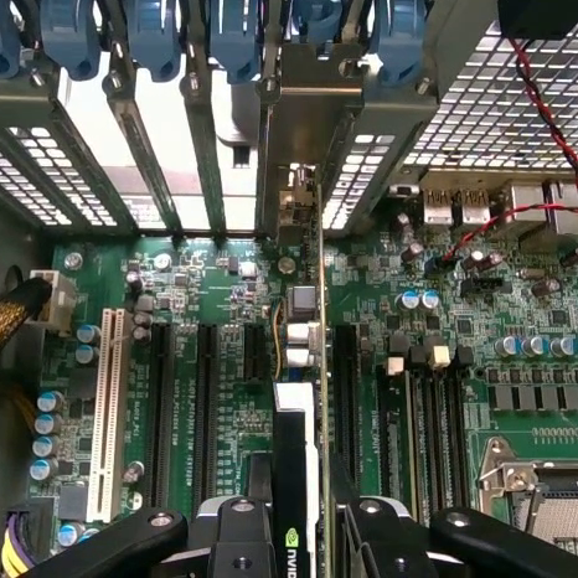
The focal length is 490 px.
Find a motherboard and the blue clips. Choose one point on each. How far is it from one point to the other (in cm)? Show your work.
Motherboard: pixel (483, 305), depth ~ 22.9 cm
Blue clips: pixel (236, 27), depth ~ 11.4 cm
Gap in the image plane ~ 13.1 cm
Depth gap = 22.9 - 11.4 = 11.5 cm
Total distance = sqrt(gap in the image plane**2 + depth gap**2) = sqrt(13.1**2 + 11.5**2) = 17.4 cm
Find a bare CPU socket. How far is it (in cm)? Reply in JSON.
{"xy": [571, 509], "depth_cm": 20.7}
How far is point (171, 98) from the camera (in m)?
0.134
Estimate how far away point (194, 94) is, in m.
0.131
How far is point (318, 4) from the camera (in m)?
0.118
